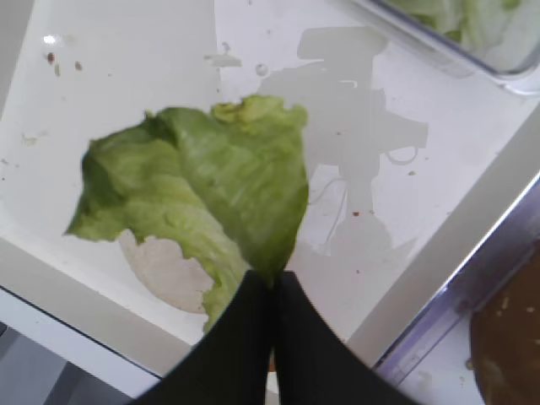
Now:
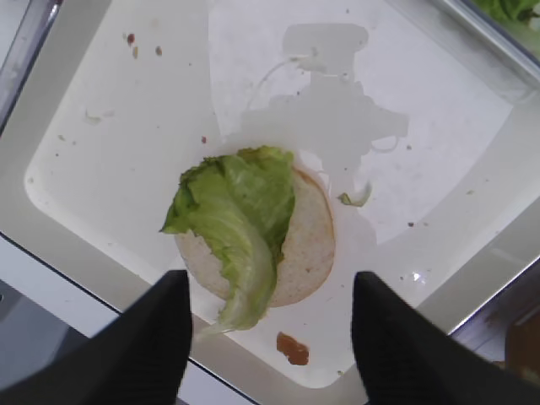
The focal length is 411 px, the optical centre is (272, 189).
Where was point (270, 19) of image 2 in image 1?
[178, 18]
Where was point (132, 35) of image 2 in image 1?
[51, 54]
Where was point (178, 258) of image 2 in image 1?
[132, 271]
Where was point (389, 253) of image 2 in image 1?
[339, 246]
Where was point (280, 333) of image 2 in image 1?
hidden
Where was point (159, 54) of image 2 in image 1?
[80, 70]
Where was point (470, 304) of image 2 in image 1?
[425, 292]
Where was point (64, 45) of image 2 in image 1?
out of view
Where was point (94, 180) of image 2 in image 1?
[40, 201]
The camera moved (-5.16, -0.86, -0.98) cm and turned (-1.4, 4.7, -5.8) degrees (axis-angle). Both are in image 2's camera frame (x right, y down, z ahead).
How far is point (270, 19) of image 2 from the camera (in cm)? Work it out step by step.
Same point in image 1: (178, 18)
Lens distortion: small
Without the rotation = (178, 18) rotated by (1.4, -4.7, 5.8) degrees = (160, -8)
Parallax in x = 160 − 270 = -110 px
Pixels from centre = 160 − 272 = -112 px
Depth = (focal length × move right − pixels from centre × move ahead) ÷ parallax = (411 × (-5.16) − (-112) × (-0.98)) ÷ (-110) = (-2120.76 − 109.76) ÷ (-110) = -2230.52 ÷ (-110) = 20.3 cm
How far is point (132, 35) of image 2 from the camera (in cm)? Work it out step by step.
Same point in image 1: (51, 54)
Lens distortion: small
Without the rotation = (51, 54) rotated by (1.4, -4.7, 5.8) degrees = (20, 11)
Parallax in x = 20 − 132 = -112 px
Pixels from centre = 20 − 272 = -252 px
Depth = (focal length × move right − pixels from centre × move ahead) ÷ parallax = (411 × (-5.16) − (-252) × (-0.98)) ÷ (-112) = (-2120.76 − 246.96) ÷ (-112) = -2367.72 ÷ (-112) = 21.1 cm
